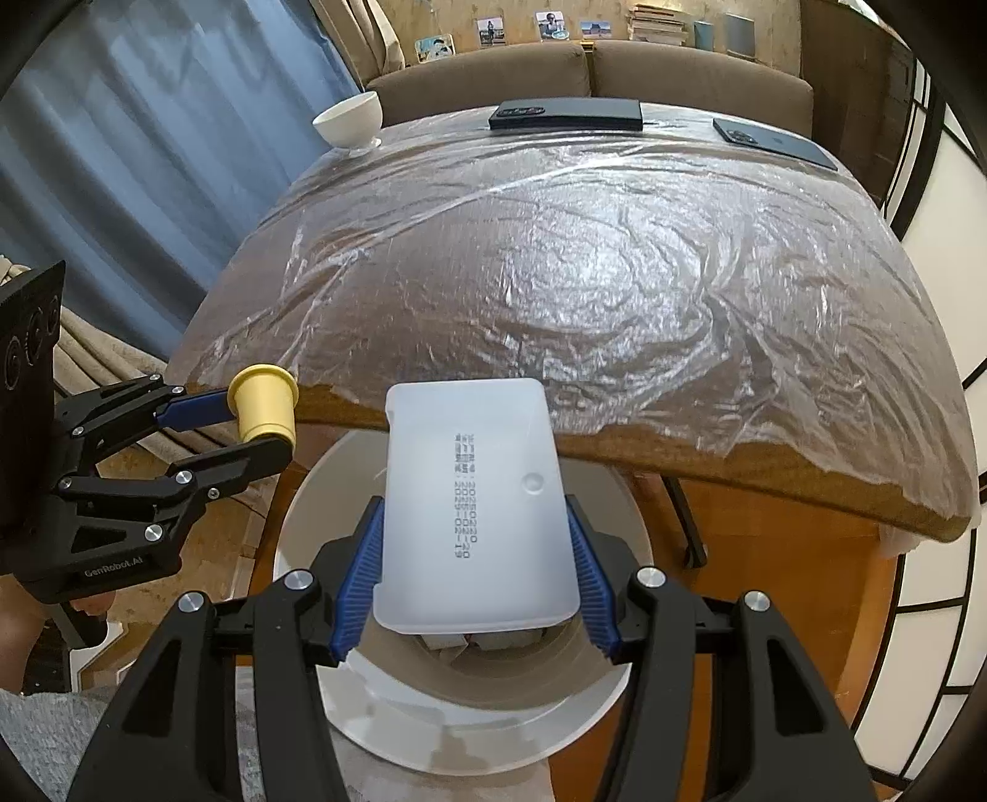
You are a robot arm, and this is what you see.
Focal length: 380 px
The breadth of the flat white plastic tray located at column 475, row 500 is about 2.1 inches.
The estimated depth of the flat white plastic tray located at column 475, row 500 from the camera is 4.3 inches.
